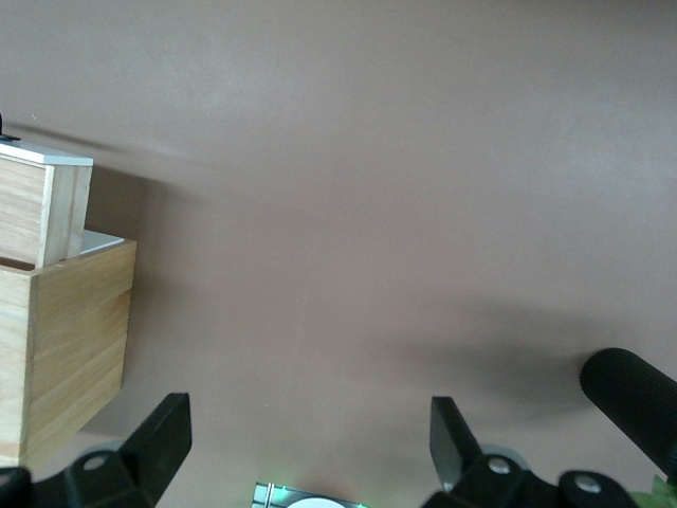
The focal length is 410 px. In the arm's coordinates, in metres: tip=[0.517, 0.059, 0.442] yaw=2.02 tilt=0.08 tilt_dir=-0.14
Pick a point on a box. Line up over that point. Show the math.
Box: pixel (43, 180)
Spot straight below the gripper: (344, 241)
Error right in the picture ≈ -0.303 m
Error up in the picture ≈ 0.090 m
Picture right, in the arm's axes = (cos(yaw), sin(yaw)) = (cos(2.02), sin(2.02)) = (-0.434, 0.901)
Picture up, in the arm's axes = (-sin(yaw), cos(yaw)) = (-0.901, -0.434)
Move = error right * picture right + error up * picture up = -0.303 * (-0.434, 0.901) + 0.090 * (-0.901, -0.434) = (0.050, -0.312) m
New position = tip + move = (0.517, 0.059) + (0.050, -0.312) = (0.567, -0.253) m
Length of the move = sqrt(0.050^2 + (-0.312)^2) = 0.316 m
Lined up before the move (within 0.02 m)? 0.316 >= 0.02, so no
